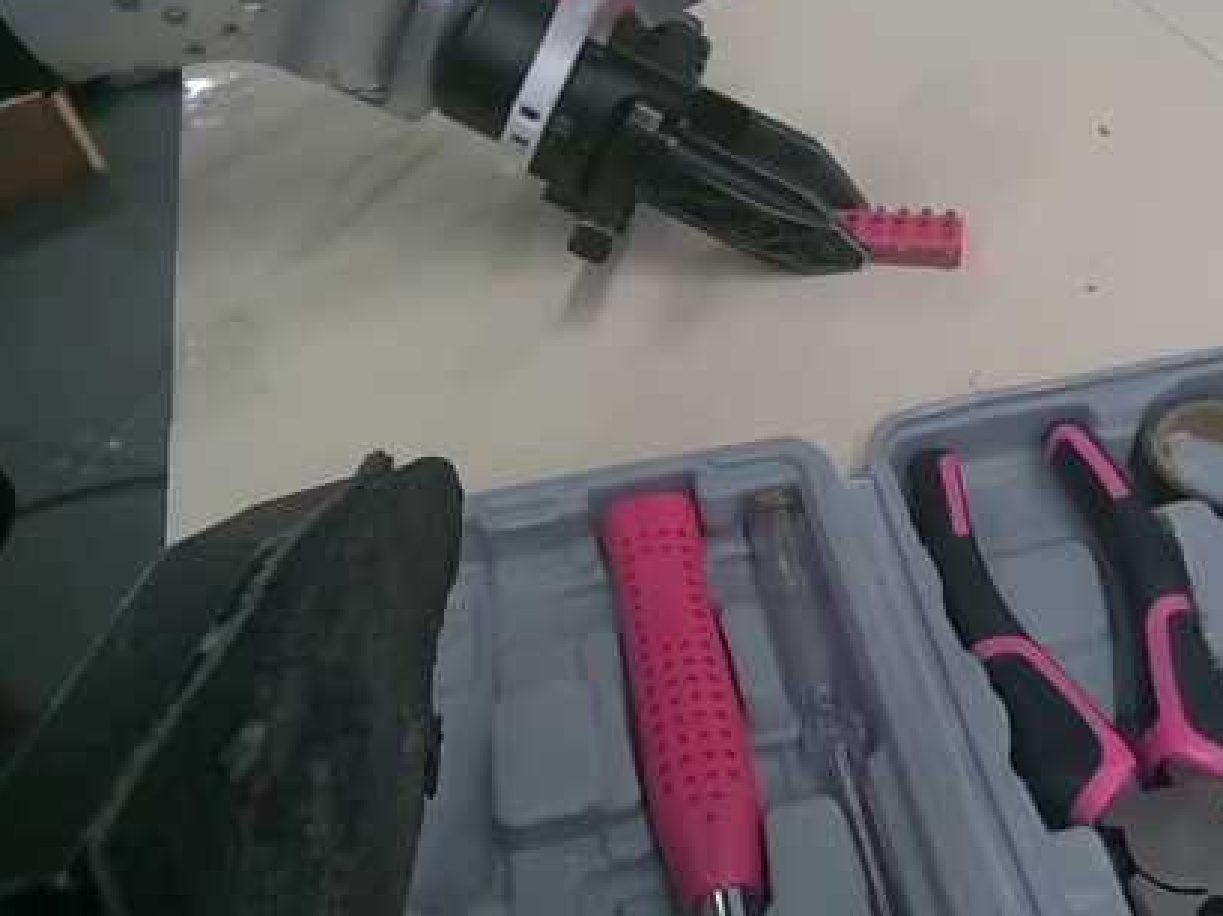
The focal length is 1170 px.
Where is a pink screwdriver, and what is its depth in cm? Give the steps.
Pixel: (690, 723)
Edge pixels: (648, 813), (756, 794)
Apparent size = sqrt((756 - 648)**2 + (813 - 794)**2) = 110 px
True size ~ 2.2 cm
Distance from the camera = focal length * true size / apparent size = 1170 * 2.2 / 110 = 23.4 cm
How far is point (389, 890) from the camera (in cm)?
7.8
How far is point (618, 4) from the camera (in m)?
0.336
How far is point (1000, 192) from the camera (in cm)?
41.4
